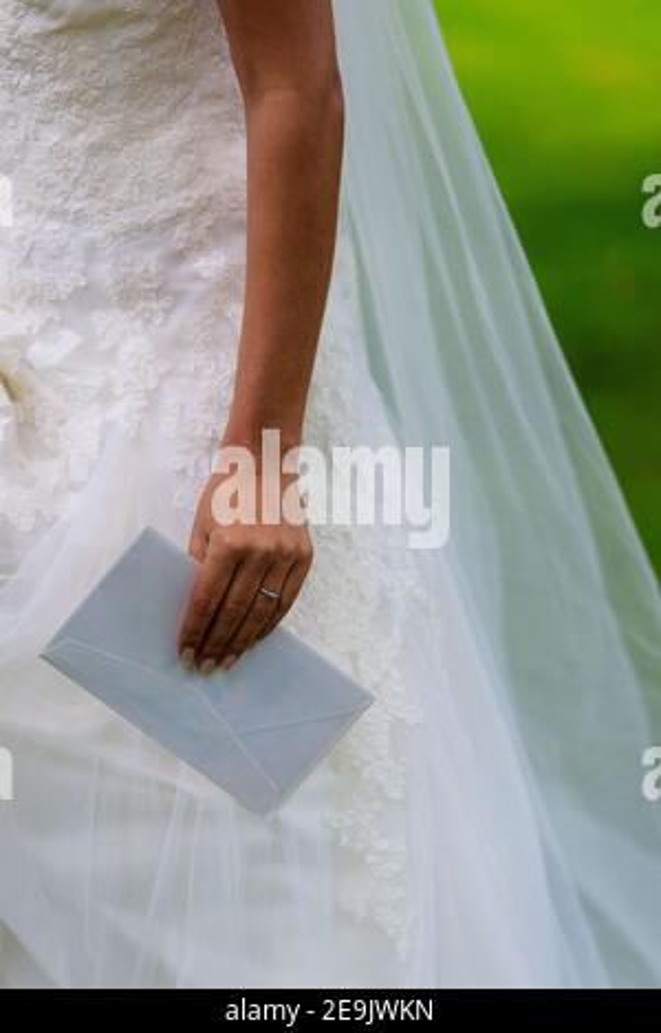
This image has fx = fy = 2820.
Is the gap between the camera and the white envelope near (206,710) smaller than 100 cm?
no

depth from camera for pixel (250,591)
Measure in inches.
About 73.7 in.

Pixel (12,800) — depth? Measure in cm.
193.3 cm from the camera.

